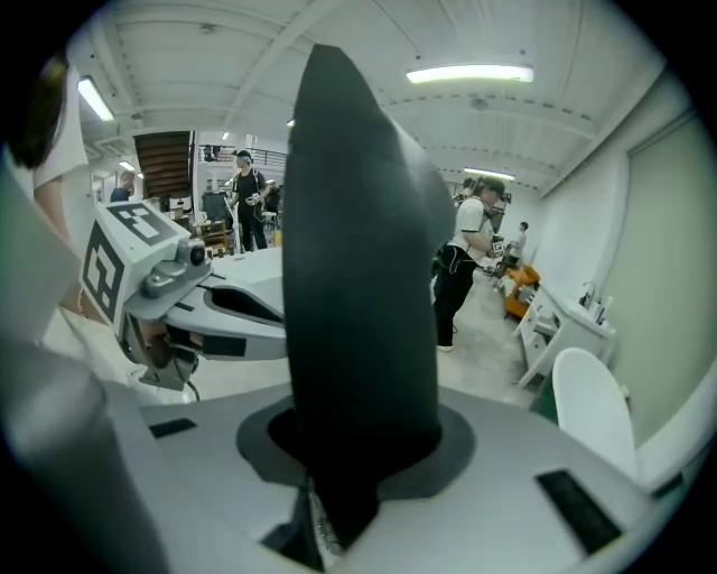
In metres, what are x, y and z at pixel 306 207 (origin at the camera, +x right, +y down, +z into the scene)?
(-0.021, -0.032, 0.061)

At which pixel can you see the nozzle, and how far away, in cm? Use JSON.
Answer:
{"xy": [360, 302], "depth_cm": 6.1}

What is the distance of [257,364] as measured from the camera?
1.074 m

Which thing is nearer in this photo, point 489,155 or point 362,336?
point 362,336

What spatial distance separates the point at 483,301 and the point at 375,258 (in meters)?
3.328

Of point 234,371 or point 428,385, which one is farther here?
point 234,371

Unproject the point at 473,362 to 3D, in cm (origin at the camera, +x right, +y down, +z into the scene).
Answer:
(104.2, 66.9, 131.5)

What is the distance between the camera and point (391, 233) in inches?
2.39

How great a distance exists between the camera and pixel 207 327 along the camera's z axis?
8.6cm

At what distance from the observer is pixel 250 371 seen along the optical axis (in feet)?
3.331

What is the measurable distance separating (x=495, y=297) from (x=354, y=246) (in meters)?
3.861

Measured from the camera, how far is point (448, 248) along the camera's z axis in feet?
4.005

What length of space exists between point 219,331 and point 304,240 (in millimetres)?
89

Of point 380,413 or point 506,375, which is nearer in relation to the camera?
point 380,413

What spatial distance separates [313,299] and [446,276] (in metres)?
1.443

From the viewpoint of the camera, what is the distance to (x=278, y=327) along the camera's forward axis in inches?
4.77

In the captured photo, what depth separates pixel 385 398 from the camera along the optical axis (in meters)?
0.062

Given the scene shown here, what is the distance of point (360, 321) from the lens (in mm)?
61
